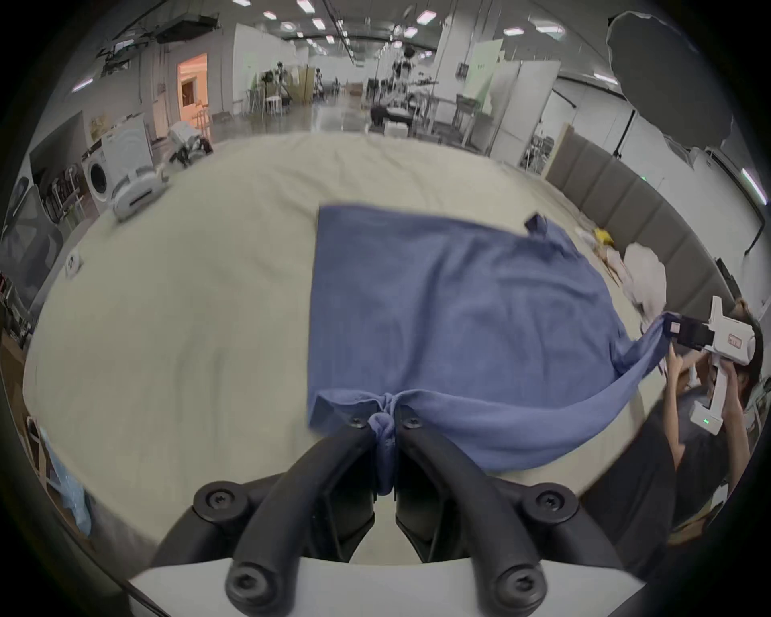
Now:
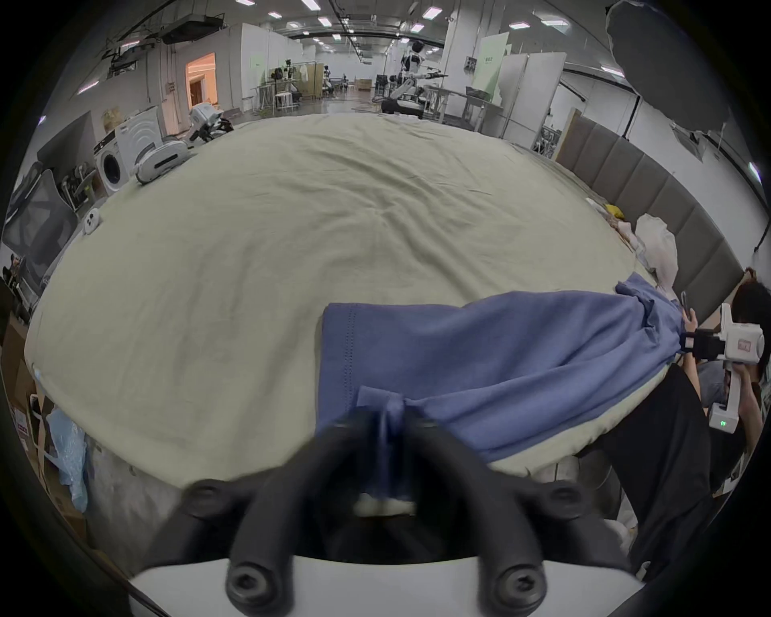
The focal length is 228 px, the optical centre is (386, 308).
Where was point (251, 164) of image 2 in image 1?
[220, 215]
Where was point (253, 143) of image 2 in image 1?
[227, 177]
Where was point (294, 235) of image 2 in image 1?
[258, 335]
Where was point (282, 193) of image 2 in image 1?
[246, 269]
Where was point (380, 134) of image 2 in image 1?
[358, 167]
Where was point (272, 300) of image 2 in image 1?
[245, 414]
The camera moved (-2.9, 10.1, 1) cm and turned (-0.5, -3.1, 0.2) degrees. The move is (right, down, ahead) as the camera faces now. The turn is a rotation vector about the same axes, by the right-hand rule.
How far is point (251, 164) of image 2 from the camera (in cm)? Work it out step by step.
Match in image 1: (220, 215)
Lens distortion: too large to triangulate
Estimated depth ≈ 32.3 cm
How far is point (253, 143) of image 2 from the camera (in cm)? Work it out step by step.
Match in image 1: (227, 177)
Lens distortion: too large to triangulate
Estimated depth ≈ 41.5 cm
